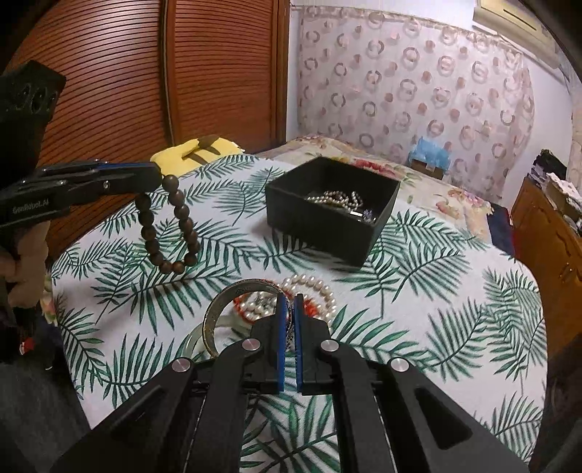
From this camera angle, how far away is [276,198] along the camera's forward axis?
0.792ft

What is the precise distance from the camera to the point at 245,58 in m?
0.85

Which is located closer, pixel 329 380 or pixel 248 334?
pixel 329 380

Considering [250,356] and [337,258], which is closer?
[250,356]

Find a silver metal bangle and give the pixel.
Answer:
(215,317)

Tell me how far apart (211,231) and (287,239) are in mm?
98

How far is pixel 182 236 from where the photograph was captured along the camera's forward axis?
0.868ft

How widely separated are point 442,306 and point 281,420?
0.19m

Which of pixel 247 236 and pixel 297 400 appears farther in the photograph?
pixel 247 236

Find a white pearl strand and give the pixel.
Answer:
(315,284)

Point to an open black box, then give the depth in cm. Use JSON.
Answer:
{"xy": [327, 222], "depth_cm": 21.7}

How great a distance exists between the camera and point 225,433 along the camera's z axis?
41mm

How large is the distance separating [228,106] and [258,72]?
0.30 m

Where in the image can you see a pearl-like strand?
(335,200)

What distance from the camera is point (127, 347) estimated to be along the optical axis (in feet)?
0.49

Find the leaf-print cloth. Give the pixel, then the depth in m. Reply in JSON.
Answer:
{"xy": [437, 291], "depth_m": 0.201}

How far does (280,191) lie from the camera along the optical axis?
0.23 m

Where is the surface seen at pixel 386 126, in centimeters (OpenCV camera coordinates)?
(88.5, -109.0, 170.6)

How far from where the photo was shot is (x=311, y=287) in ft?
0.69

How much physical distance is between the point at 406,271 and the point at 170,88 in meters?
0.98

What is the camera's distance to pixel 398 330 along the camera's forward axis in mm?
172

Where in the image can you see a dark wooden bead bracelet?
[171, 226]

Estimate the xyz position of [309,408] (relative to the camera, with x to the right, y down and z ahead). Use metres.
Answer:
(0.014, 0.115, 0.128)
